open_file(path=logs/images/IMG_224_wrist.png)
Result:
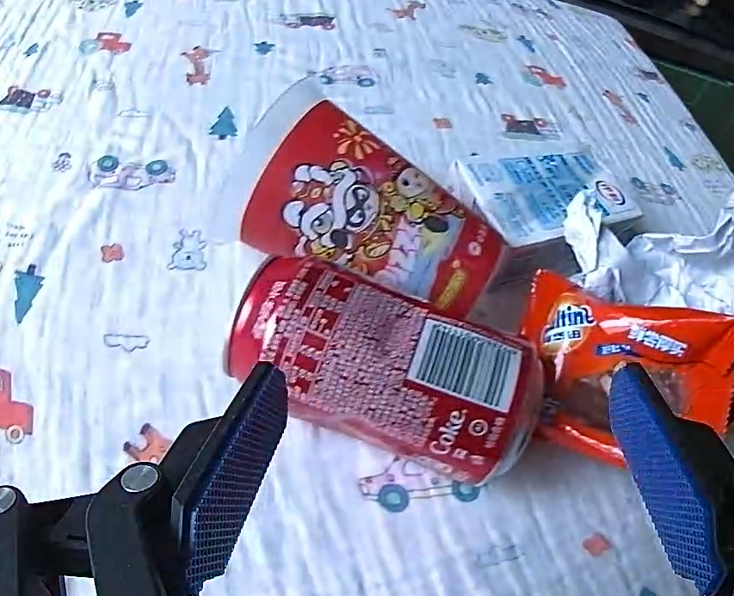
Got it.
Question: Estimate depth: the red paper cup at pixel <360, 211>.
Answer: Approximately 0.213 meters

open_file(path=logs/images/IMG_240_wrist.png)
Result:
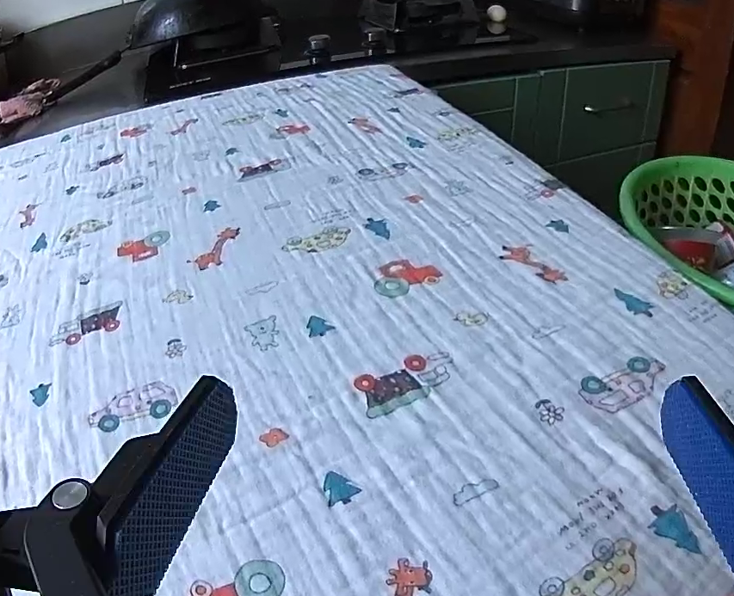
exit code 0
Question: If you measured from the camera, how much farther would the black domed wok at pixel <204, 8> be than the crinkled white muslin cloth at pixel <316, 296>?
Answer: Approximately 0.499 meters

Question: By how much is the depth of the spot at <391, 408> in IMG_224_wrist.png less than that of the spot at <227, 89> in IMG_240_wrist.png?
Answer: 0.570 meters

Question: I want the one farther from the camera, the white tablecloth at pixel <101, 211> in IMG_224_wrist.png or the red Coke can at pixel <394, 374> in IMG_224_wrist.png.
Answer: The white tablecloth

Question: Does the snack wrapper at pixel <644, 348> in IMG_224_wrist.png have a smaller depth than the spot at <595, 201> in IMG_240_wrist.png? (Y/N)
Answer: Y

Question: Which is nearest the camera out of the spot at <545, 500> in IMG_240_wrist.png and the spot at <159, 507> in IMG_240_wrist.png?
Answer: The spot at <159, 507> in IMG_240_wrist.png

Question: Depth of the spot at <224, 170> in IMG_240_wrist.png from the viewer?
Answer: Approximately 0.488 meters

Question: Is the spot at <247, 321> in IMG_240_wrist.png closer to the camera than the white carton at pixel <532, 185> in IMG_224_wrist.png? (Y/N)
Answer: N

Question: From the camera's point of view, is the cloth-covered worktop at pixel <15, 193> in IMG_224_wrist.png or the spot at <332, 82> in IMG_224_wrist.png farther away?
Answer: The spot at <332, 82> in IMG_224_wrist.png

